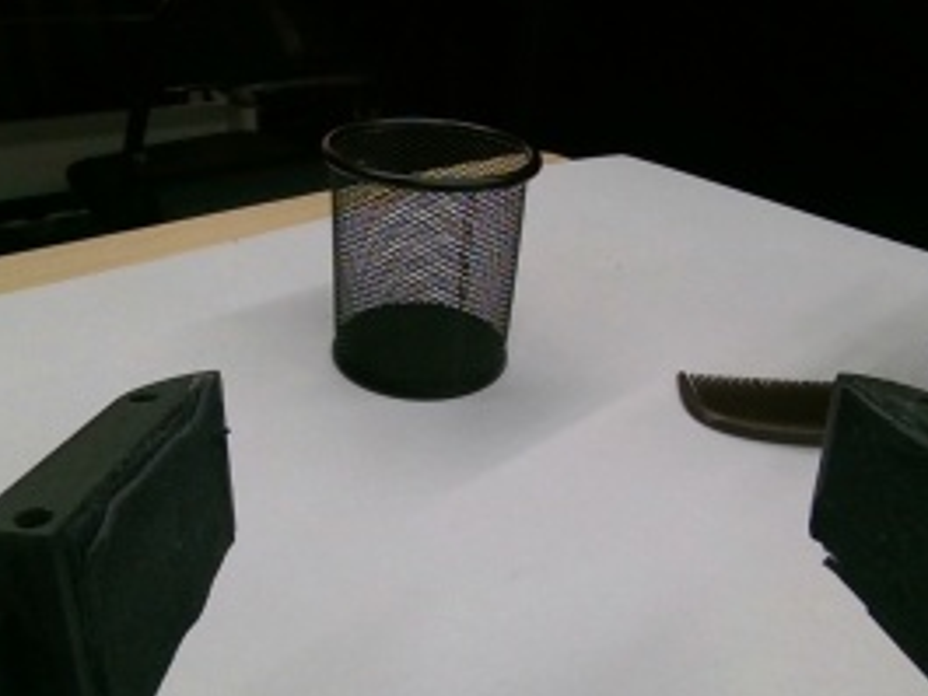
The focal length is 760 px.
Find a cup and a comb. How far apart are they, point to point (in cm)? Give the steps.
Cup: at (442, 292), depth ≈ 30.8 cm
Comb: at (758, 407), depth ≈ 33.8 cm
Offset across the image ≈ 14.7 cm
Depth offset = 33.8 − 30.8 = 3.0 cm
Distance = √(offset across the image² + depth offset²) = √(14.7² + 3.0²) = 15.0 cm
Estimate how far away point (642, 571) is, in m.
0.260
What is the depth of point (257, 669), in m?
0.216
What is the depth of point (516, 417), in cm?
33.2
